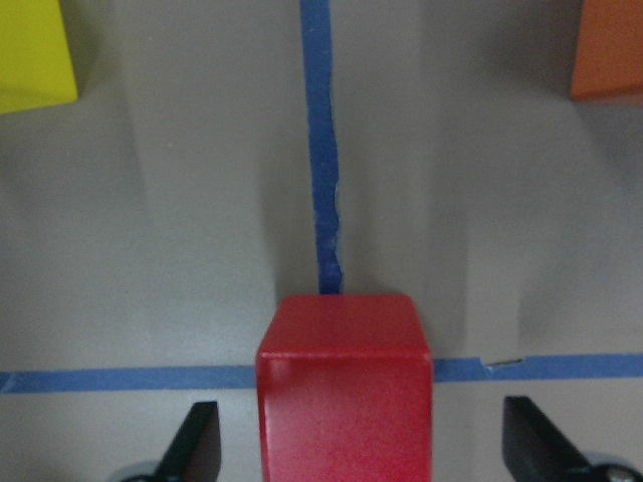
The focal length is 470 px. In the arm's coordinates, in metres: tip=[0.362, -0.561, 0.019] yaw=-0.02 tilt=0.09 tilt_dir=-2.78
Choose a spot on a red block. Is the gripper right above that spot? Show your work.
Red block: pixel (344, 386)
Going straight down, the gripper lands at: (357, 409)
Error right in the image ~ -0.003 m
Error up in the image ~ 0.021 m
Image right, in the arm's axes = (cos(yaw), sin(yaw)) = (cos(-0.02), sin(-0.02)) = (1.000, -0.020)
Image up, in the arm's axes = (-sin(yaw), cos(yaw)) = (0.020, 1.000)
Move = error right * image right + error up * image up = -0.003 * (1.000, -0.020) + 0.021 * (0.020, 1.000) = (-0.003, 0.021) m
Target = tip + move = (0.362, -0.561) + (-0.003, 0.021) = (0.359, -0.540) m
Length of the move = sqrt((-0.003)**2 + 0.021**2) = 0.021 m
Lined up (within 0.02 m)? 0.021 >= 0.02, so no
